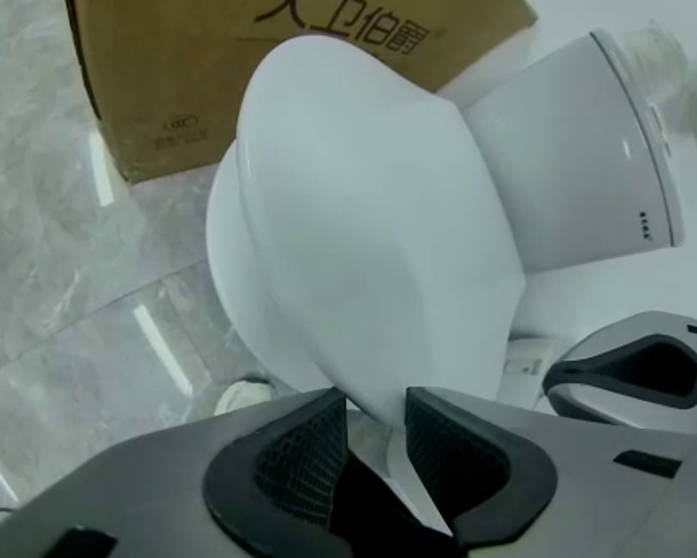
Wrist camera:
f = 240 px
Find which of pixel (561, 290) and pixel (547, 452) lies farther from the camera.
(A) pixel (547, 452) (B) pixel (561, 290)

(B) pixel (561, 290)

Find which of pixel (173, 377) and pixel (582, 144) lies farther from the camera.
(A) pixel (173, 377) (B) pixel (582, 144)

(A) pixel (173, 377)

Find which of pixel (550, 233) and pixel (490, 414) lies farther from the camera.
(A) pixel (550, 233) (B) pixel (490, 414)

(A) pixel (550, 233)

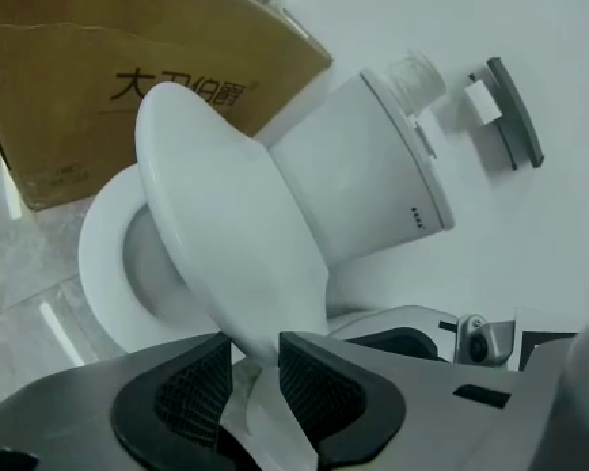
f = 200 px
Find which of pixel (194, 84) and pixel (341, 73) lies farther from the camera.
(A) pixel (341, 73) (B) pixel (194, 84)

(A) pixel (341, 73)

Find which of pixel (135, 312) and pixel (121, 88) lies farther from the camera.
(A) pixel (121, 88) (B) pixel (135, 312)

(A) pixel (121, 88)

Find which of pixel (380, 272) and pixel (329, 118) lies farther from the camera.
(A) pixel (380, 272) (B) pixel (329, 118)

(A) pixel (380, 272)

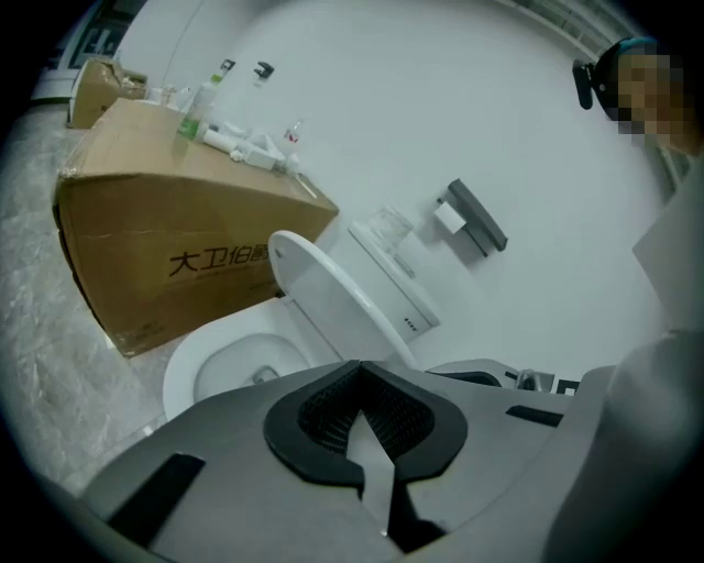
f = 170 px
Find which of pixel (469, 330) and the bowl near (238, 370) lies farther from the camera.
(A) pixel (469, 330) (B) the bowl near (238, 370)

(A) pixel (469, 330)

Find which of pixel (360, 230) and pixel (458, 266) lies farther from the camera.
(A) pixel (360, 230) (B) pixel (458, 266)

(B) pixel (458, 266)

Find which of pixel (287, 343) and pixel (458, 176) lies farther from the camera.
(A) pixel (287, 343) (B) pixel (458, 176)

(B) pixel (458, 176)

